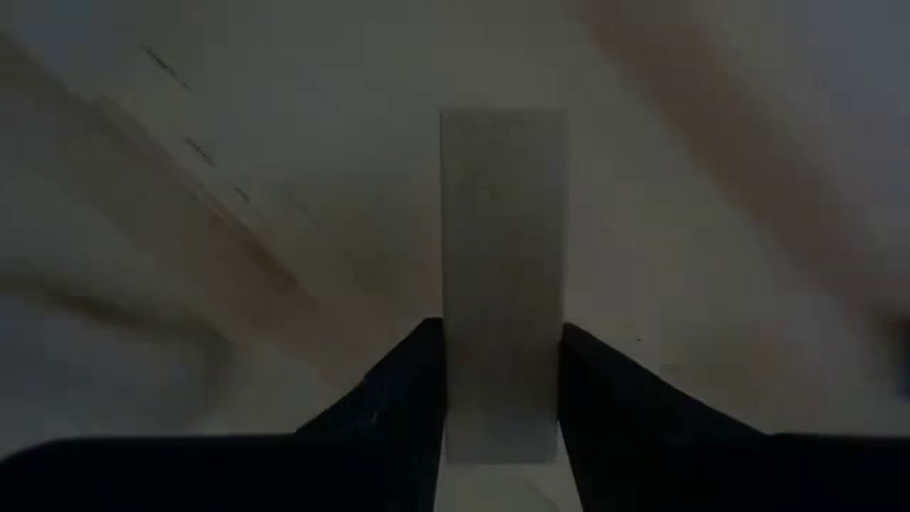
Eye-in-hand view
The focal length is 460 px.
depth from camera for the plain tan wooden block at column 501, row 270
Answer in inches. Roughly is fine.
4in
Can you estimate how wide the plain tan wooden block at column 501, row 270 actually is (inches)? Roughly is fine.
1in
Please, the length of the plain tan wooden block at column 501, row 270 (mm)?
72mm
